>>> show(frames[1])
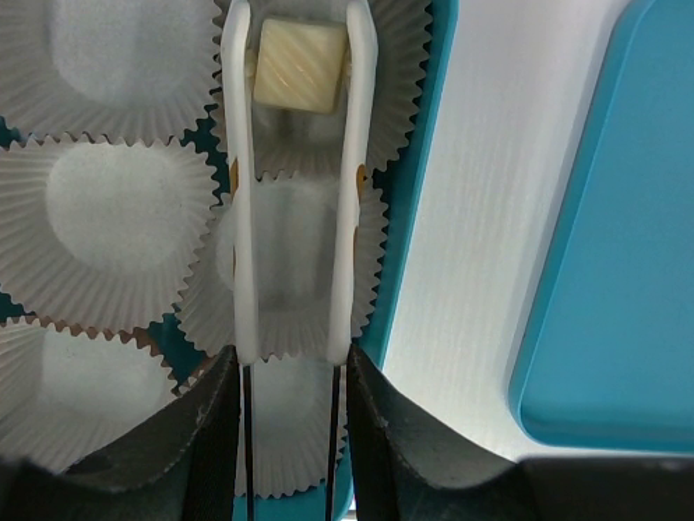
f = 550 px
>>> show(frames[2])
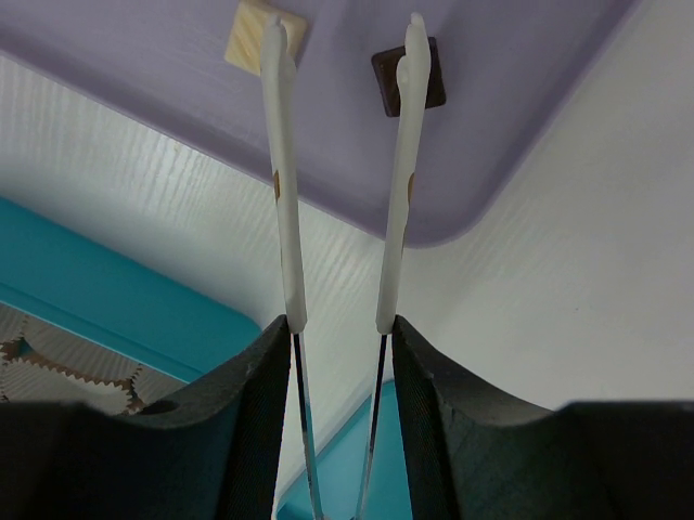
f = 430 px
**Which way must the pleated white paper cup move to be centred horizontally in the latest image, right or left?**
Right

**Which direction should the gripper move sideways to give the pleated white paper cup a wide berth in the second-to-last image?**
Right

